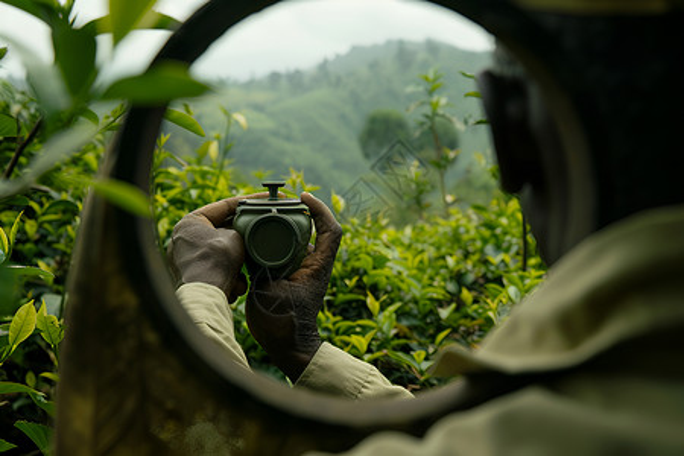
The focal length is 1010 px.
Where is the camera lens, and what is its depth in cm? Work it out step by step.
Location: (272, 240)
Opposite edges: (247, 247), (298, 231)
Apparent span = √((298 − 247)² + (247 − 231)²) = 53 px
Physical span ≈ 6.1 cm
Depth = focal length × physical span / apparent span = 1010 × 6.1 / 53 = 116.2 cm
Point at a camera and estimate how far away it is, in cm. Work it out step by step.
Location: (274, 233)
Opposite edges: (268, 183), (278, 277)
Apparent span = √((278 − 268)² + (277 − 183)²) = 95 px
Physical span ≈ 10.8 cm
Depth = focal length × physical span / apparent span = 1010 × 10.8 / 95 = 114.8 cm
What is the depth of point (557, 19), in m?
0.76
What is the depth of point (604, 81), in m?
0.75
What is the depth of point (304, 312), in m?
1.20
